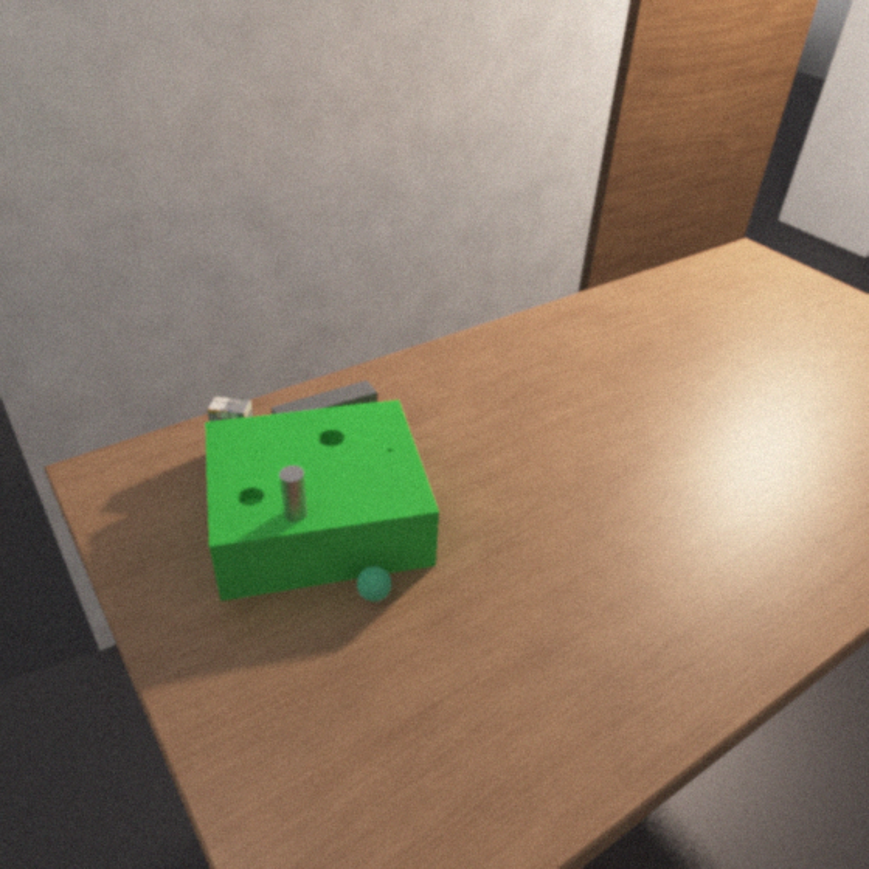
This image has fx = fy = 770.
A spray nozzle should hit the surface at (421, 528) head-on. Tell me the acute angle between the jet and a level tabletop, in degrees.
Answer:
0°
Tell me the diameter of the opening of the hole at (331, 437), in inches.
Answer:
1 inch
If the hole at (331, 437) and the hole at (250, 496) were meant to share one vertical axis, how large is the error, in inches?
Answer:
4 inches
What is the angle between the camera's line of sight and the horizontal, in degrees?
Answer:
39°
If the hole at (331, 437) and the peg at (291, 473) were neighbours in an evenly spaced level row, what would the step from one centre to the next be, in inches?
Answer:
4 inches
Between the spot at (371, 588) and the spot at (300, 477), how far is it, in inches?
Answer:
4 inches
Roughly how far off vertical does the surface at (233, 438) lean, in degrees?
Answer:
90°
